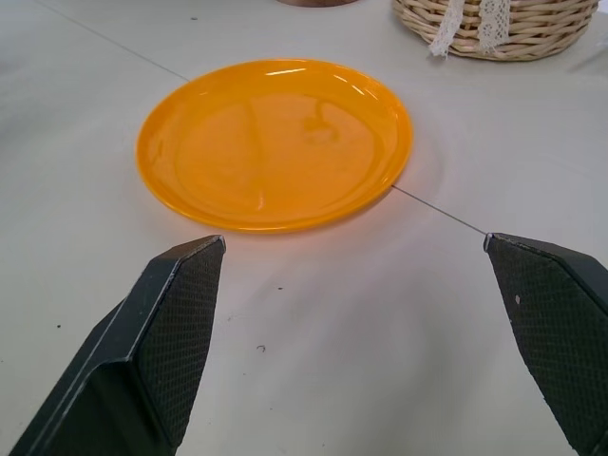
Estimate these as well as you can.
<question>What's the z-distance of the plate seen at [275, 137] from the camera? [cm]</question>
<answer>The plate seen at [275, 137] sits about 29.2 cm away.</answer>
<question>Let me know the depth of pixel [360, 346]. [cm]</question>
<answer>Its depth is about 18.4 cm.</answer>
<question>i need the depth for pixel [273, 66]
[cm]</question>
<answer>I'd say 33.4 cm.</answer>
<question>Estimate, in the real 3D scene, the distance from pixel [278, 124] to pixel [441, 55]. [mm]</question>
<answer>Straight line: 194 mm.</answer>
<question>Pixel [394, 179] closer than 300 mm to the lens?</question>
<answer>Yes.</answer>
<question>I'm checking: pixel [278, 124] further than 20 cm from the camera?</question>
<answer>Yes.</answer>
